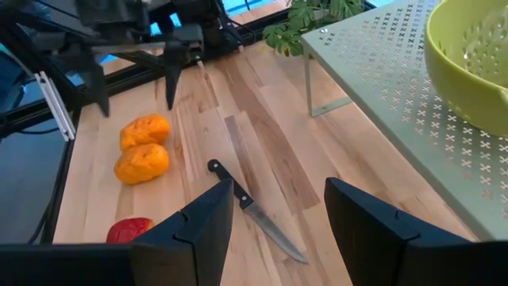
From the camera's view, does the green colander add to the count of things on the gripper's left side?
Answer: no
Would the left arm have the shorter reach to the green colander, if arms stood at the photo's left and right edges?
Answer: no
